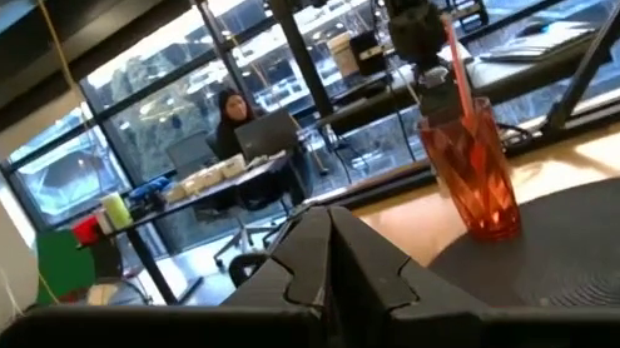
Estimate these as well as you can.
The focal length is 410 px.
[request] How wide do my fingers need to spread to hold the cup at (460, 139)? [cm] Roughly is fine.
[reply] 7 cm, roughly.
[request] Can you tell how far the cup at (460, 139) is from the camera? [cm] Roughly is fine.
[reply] 47 cm, roughly.
